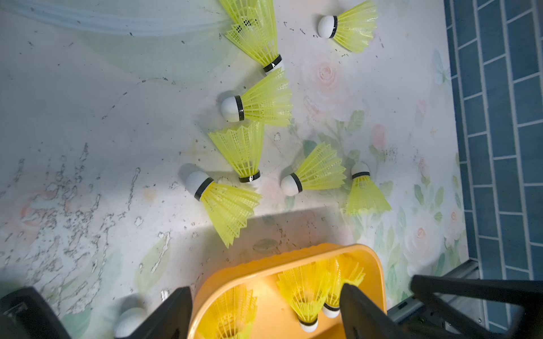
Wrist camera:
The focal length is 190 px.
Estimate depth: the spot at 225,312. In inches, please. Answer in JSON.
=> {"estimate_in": 8.6}
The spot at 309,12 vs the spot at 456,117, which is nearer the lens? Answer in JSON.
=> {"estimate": "spot at 309,12"}
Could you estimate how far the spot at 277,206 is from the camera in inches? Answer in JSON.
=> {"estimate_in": 10.4}
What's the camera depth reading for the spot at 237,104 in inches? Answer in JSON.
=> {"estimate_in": 8.5}
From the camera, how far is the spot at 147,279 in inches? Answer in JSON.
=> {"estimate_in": 7.7}
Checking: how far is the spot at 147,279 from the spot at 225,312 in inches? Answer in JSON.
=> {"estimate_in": 3.6}
